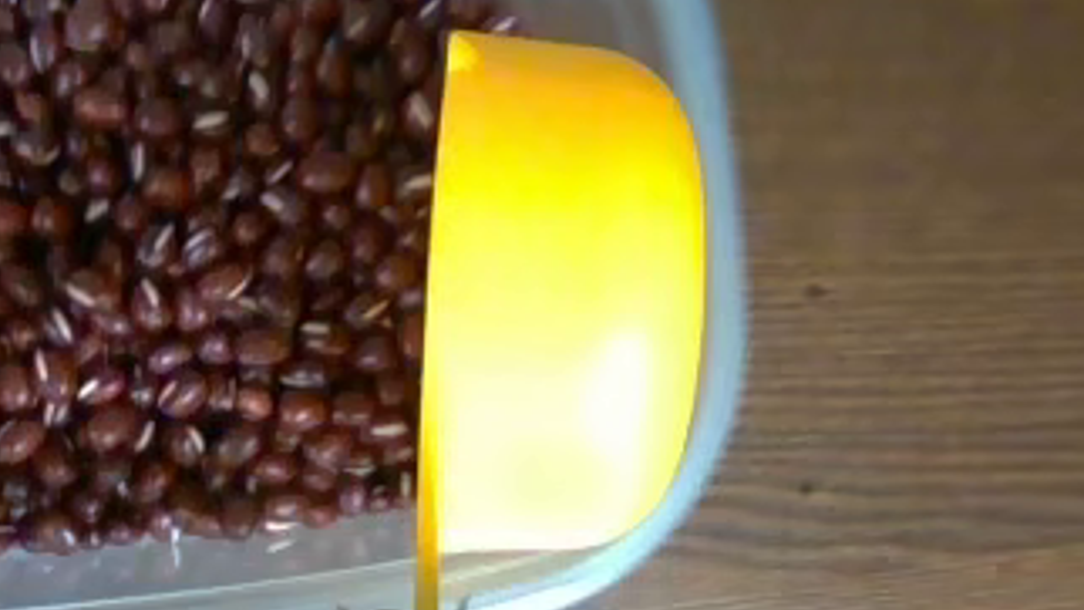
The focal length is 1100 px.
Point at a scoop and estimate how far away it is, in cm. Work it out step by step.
Position in the image: (567, 227)
Edge pixels: (554, 546), (576, 48)
Apparent size = √((576 - 554)² + (546 - 48)²) = 498 px
Actual size ≈ 5.1 cm
Distance from the camera = focal length × actual size / apparent size = 1100 × 5.1 / 498 = 11.3 cm
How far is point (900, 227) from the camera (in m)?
0.249
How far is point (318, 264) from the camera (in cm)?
16.6
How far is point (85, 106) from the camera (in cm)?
16.1
